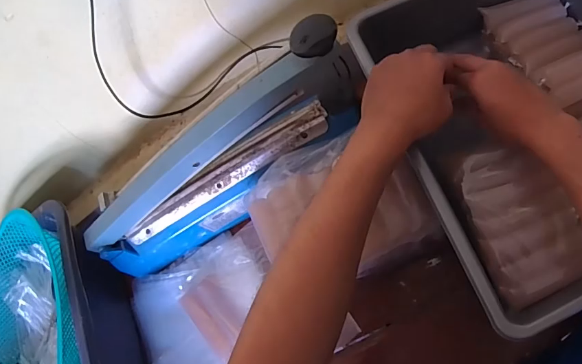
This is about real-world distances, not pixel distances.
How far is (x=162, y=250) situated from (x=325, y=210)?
31.9cm

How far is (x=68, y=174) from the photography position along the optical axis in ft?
1.916

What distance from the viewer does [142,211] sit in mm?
505

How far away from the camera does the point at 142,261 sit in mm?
559

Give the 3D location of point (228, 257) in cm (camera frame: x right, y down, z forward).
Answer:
(-8.5, 9.8, 55.2)

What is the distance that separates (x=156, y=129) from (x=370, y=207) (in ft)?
1.259

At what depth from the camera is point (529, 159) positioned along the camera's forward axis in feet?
1.298

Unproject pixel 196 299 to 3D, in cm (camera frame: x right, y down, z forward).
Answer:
(-13.2, 15.3, 54.4)

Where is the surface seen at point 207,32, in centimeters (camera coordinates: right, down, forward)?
(-10.9, -18.2, 49.3)

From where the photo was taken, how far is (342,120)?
466 mm

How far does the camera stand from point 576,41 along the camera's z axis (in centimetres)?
40.8

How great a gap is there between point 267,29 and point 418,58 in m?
0.235

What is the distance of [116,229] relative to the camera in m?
0.509

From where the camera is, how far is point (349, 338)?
0.460 m

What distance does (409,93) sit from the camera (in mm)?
353
